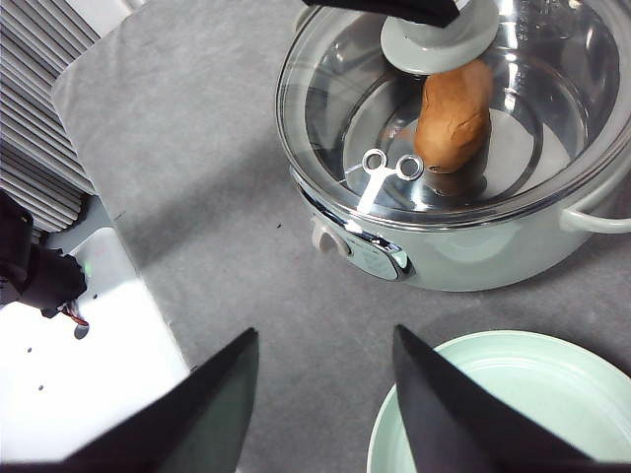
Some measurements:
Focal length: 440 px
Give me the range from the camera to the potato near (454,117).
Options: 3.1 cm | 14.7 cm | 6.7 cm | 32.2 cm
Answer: 32.2 cm
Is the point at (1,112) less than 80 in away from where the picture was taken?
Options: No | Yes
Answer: Yes
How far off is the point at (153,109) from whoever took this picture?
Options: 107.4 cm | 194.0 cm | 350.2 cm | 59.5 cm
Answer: 59.5 cm
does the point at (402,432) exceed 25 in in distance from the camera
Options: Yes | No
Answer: No
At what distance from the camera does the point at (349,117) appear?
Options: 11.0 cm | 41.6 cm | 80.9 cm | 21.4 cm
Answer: 41.6 cm
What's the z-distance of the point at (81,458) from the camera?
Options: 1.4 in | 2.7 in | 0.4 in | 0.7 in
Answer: 2.7 in
